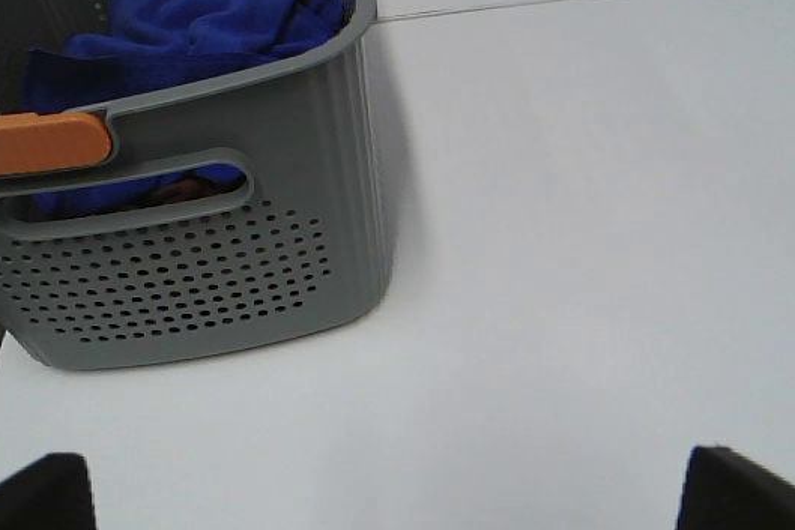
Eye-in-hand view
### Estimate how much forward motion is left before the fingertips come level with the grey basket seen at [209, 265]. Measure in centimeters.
It's 27.0 cm.

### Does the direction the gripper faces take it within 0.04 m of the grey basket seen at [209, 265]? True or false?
false

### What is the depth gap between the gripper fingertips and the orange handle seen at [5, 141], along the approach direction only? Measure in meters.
0.209 m from the fingertips.

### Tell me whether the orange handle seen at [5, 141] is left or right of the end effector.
Hmm, left.

